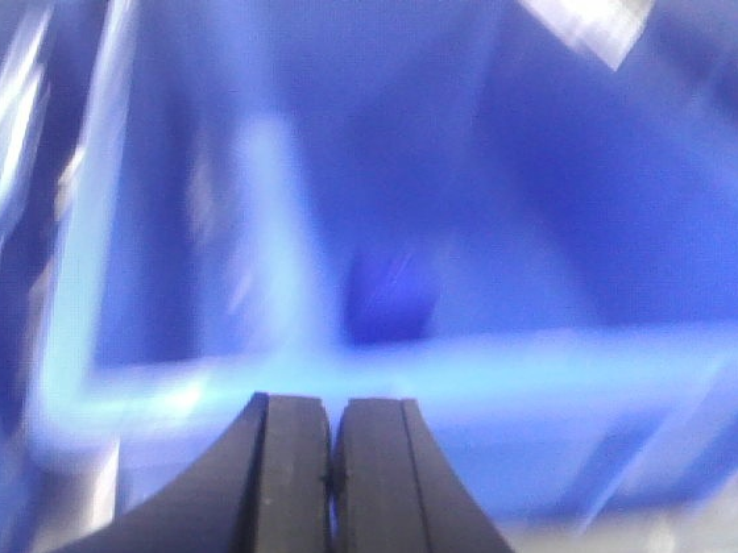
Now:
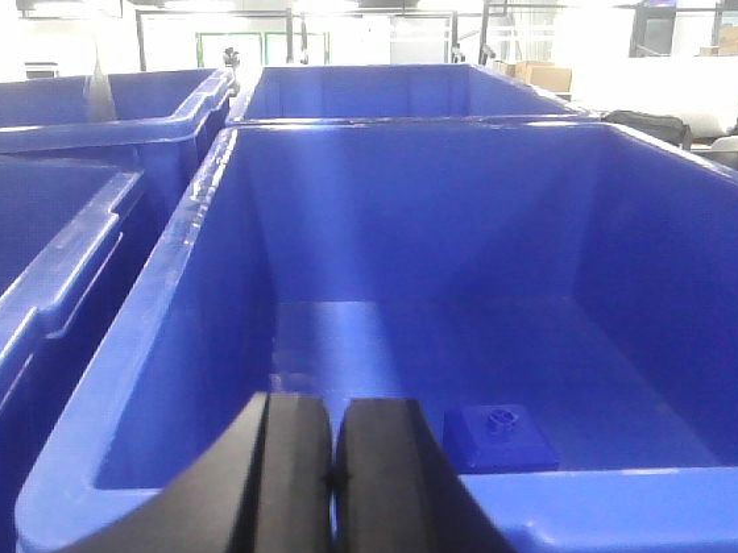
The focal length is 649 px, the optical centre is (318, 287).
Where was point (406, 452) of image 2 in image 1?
on the gripper
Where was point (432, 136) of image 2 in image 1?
out of view
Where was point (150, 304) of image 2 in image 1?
[100, 199]
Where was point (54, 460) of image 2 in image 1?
[55, 356]
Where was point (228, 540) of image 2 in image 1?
on the gripper
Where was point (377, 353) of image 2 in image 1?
[292, 188]
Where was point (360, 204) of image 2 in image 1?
[277, 34]
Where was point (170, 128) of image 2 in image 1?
out of view
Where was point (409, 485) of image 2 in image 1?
on the gripper
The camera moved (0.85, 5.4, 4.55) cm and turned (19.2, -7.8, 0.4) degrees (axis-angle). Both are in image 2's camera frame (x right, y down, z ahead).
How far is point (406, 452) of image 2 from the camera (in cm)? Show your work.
Match in image 1: it moves with the camera, so can't triangulate
Depth ≈ 10.0 cm
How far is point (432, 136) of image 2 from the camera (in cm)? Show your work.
Match in image 1: out of view, so can't triangulate
Depth ≈ 57.3 cm
